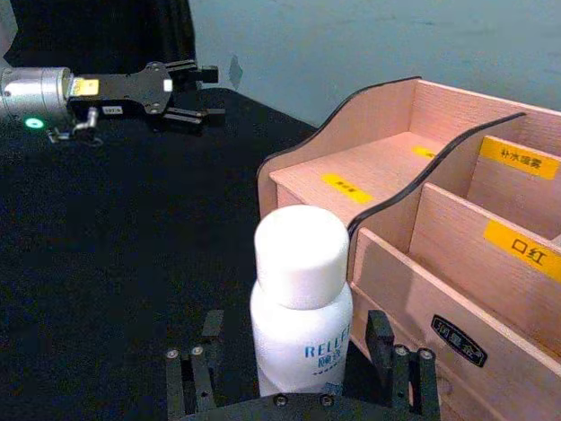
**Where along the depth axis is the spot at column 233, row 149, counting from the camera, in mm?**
Approximately 558 millimeters.

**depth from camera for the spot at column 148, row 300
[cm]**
About 30.0 centimeters from the camera.

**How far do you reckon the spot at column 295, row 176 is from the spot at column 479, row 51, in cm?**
The distance is about 24.7 centimeters.

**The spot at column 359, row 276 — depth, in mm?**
236 millimeters, roughly.

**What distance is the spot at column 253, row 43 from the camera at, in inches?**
27.8 inches or so.

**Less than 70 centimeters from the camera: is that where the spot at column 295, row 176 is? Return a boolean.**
True

